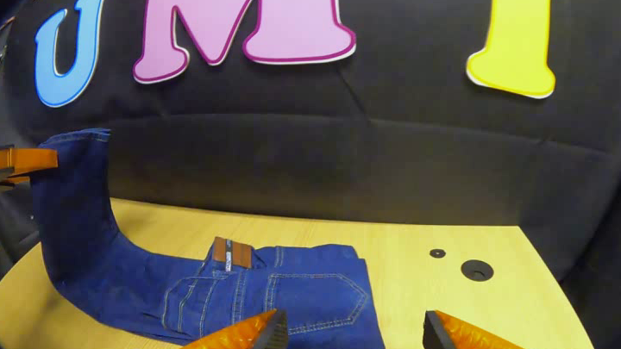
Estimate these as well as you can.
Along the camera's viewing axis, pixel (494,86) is 323 millimeters out.
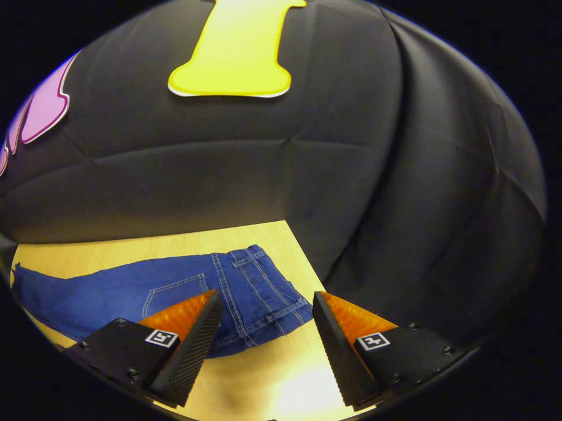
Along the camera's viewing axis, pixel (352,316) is 94 millimeters out.
